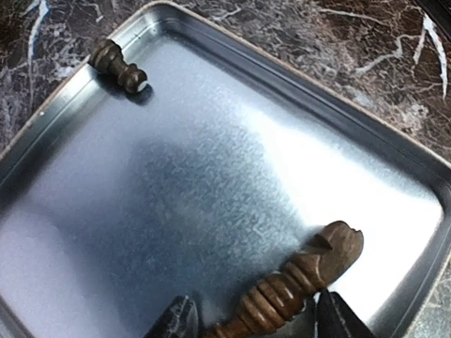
gripper approach distance the grey tray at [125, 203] ... 34 mm
Own-frame vertical TCP shift toward the grey tray ... Up
left or right from the fingertips to the grey tray ... Left
